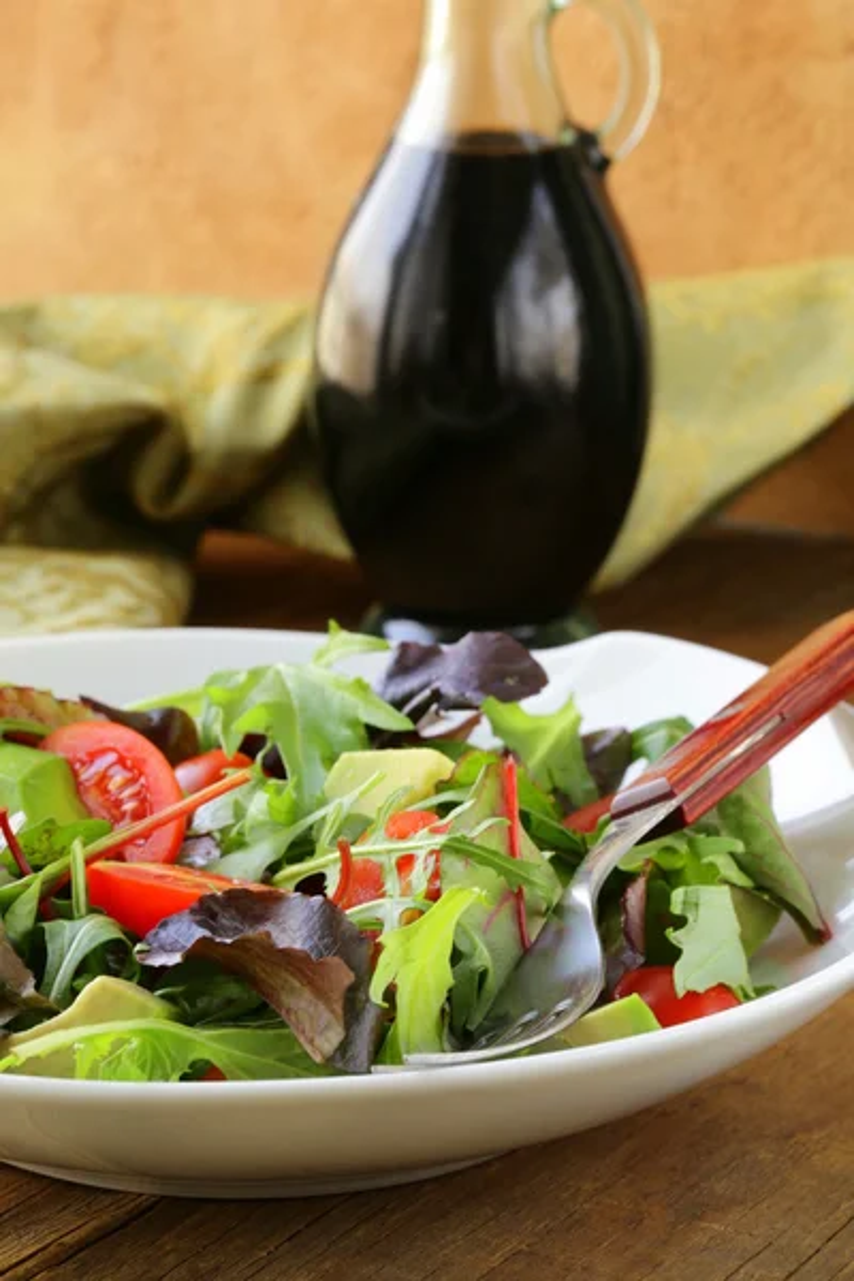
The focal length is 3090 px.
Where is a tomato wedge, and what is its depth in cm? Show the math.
Position in the image: (150, 891)
Edges: (90, 893), (261, 887)
Size in the image = √((261 - 90)² + (893 - 887)²) = 171 px
True size ≈ 3.5 cm
Distance = focal length × true size / size in the image = 3090 × 3.5 / 171 = 63.2 cm
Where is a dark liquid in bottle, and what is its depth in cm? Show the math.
Position in the image: (481, 378)
Edges: (477, 622), (485, 135)
Size in the image = √((485 - 477)² + (622 - 135)²) = 487 px
True size ≈ 14.6 cm
Distance = focal length × true size / size in the image = 3090 × 14.6 / 487 = 92.6 cm
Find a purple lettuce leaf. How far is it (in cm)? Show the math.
Position in the image: (285, 963)
Edges: (191, 908), (381, 1021)
Size in the image = √((381 - 191)² + (1021 - 908)²) = 221 px
True size ≈ 4.2 cm
Distance = focal length × true size / size in the image = 3090 × 4.2 / 221 = 58.7 cm
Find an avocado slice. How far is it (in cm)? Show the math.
Position in the image: (391, 780)
Edges: (325, 784), (453, 767)
Size in the image = √((453 - 325)² + (784 - 767)²) = 129 px
True size ≈ 2.8 cm
Distance = focal length × true size / size in the image = 3090 × 2.8 / 129 = 67.1 cm
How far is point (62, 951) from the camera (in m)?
0.615
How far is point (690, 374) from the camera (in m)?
1.088
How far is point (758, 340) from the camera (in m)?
1.099
